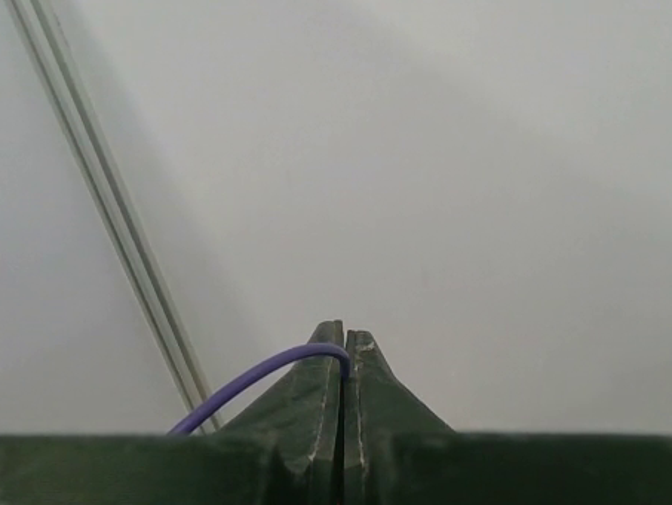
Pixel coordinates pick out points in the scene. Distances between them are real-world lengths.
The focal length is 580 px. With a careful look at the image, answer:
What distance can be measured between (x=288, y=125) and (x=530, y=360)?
29.0cm

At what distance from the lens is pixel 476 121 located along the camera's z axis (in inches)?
16.52

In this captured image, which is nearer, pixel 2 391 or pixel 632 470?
pixel 632 470

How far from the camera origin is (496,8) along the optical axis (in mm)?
381

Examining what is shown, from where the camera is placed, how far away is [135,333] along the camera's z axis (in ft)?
2.399

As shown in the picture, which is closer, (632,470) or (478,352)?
(632,470)

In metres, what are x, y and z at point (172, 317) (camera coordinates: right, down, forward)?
(-0.209, 0.083, 0.749)

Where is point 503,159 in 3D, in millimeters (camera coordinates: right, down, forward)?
(121, -67, 419)

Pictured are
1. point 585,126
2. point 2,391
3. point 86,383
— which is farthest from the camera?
point 86,383

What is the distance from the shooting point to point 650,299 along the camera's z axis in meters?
0.399

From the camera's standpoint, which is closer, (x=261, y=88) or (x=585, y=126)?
(x=585, y=126)

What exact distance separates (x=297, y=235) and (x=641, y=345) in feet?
1.032

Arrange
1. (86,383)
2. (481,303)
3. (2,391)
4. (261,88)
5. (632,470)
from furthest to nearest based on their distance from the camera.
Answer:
(86,383), (2,391), (261,88), (481,303), (632,470)

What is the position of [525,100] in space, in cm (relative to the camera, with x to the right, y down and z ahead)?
(12.9, -10.3, 39.4)

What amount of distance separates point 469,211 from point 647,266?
0.434 ft

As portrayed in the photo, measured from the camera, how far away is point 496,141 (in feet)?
1.370

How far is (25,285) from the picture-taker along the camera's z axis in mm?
627

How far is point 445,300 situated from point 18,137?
475mm

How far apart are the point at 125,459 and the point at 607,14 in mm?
391

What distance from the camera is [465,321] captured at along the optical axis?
1.637 feet

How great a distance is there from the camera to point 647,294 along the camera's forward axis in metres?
0.399

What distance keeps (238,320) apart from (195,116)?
24.0 cm

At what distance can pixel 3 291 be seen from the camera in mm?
610
